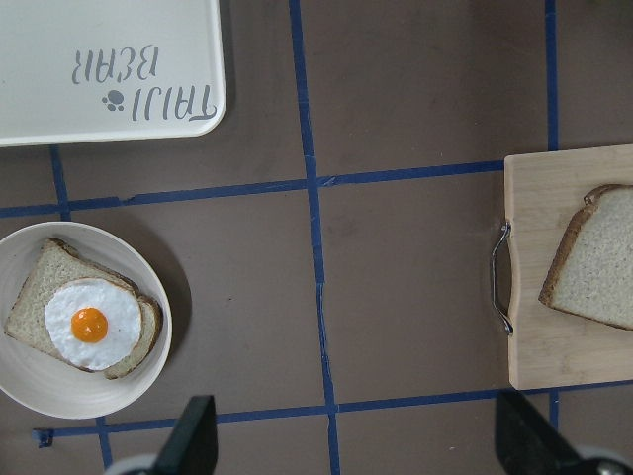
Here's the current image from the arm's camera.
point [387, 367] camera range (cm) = 47.7
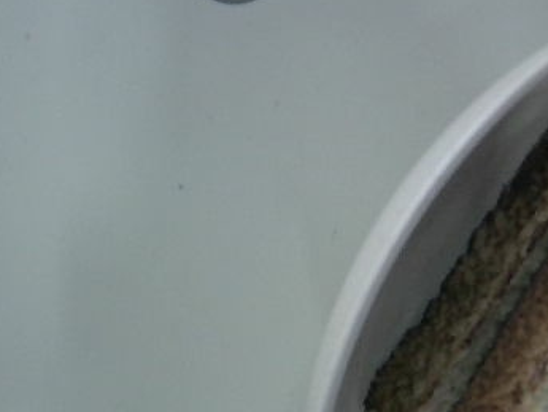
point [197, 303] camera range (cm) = 22.8
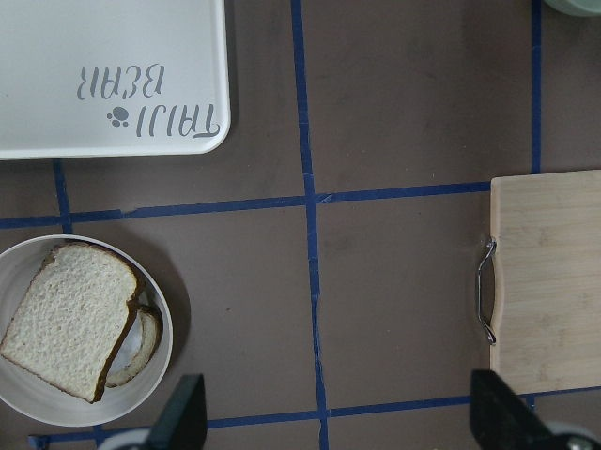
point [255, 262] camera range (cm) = 45.0
